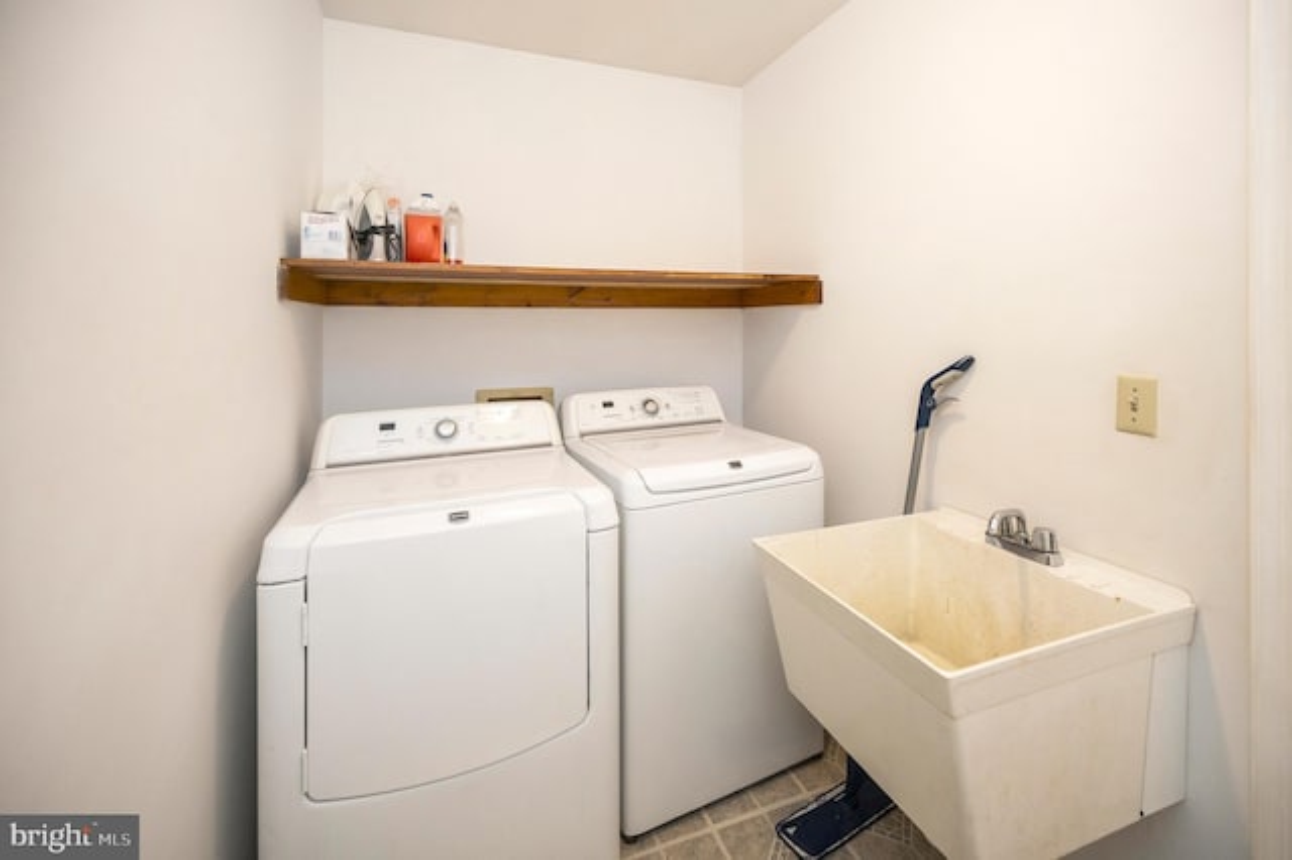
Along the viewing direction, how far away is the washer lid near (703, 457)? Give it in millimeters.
around 1657 millimeters
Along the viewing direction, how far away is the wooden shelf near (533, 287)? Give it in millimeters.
around 2061 millimeters
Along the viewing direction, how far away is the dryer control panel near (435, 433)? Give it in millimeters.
around 1752 millimeters
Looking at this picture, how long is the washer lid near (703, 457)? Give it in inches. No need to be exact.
around 22 inches
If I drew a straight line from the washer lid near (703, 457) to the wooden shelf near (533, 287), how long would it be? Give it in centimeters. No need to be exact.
around 80 centimeters
